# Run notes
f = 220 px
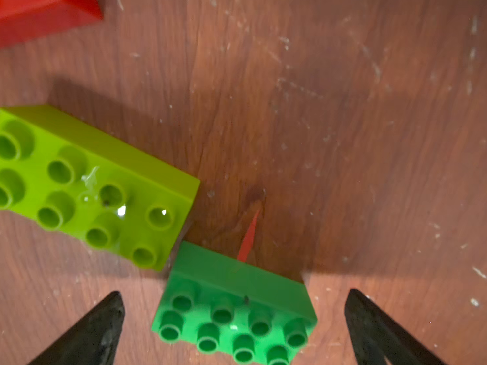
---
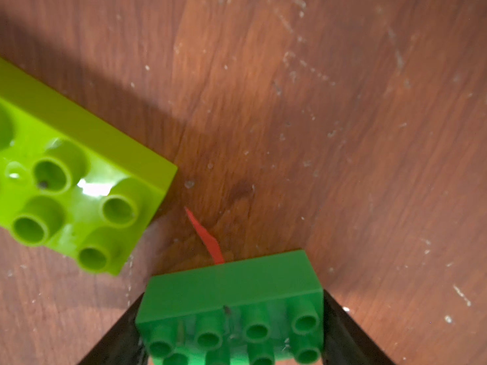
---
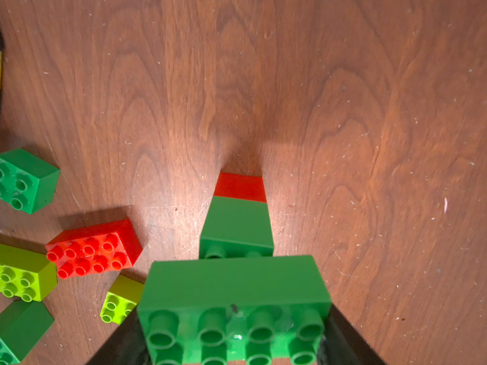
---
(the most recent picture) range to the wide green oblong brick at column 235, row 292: 0.073 meters
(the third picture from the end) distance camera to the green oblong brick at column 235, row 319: 0.089 meters
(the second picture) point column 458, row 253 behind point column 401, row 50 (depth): 0.037 meters
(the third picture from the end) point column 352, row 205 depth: 0.101 meters
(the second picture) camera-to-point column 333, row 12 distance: 0.064 meters
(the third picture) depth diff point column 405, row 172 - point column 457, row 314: -0.050 meters
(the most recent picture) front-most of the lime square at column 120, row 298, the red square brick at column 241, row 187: the red square brick
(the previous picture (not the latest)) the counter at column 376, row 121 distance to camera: 0.079 meters
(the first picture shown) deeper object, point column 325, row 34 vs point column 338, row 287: point column 338, row 287
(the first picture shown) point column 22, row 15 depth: 0.058 meters
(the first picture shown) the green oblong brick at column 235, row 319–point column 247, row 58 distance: 0.092 meters
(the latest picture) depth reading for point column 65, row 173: 0.165 meters
